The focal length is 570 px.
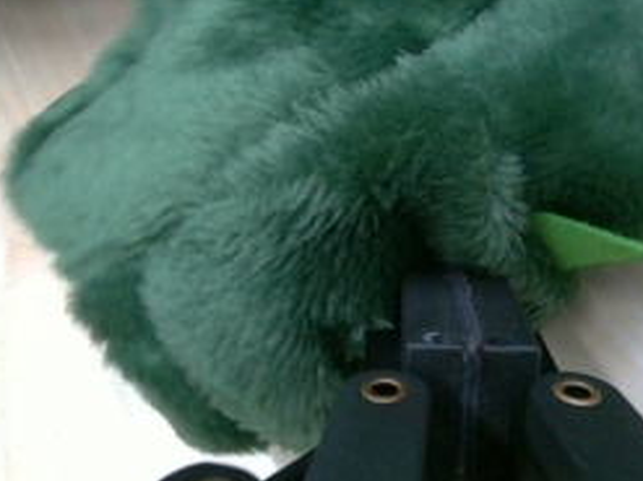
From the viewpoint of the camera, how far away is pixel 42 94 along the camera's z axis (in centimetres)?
21.0

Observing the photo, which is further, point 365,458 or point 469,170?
point 469,170

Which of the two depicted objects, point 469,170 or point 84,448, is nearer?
point 469,170

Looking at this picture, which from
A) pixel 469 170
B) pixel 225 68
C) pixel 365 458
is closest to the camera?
pixel 365 458

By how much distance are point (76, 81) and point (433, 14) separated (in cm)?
15.3

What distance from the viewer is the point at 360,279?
3.22 inches

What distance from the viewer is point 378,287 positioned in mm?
84

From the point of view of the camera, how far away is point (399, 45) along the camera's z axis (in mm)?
96

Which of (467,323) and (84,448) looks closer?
(467,323)

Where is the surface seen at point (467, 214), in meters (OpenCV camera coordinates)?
(0.021, -0.004, 0.080)

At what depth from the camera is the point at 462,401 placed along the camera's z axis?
71mm

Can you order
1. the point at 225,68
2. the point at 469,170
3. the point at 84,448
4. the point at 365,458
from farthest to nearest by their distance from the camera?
the point at 84,448
the point at 225,68
the point at 469,170
the point at 365,458

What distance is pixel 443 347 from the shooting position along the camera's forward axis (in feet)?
0.229

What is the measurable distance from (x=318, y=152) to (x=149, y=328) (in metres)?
0.036

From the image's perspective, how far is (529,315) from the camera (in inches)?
3.65

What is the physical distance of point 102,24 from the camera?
0.222 metres

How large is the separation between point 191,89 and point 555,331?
88 mm

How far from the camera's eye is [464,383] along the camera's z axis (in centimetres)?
7.0

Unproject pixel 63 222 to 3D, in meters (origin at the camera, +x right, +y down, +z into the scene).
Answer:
(-0.039, -0.003, 0.093)

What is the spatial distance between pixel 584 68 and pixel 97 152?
3.11 inches

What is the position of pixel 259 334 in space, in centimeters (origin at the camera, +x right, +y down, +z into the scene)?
(-0.8, 1.3, 7.9)

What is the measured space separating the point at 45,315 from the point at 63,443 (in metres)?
0.037

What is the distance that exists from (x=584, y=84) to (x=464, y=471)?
0.066 m
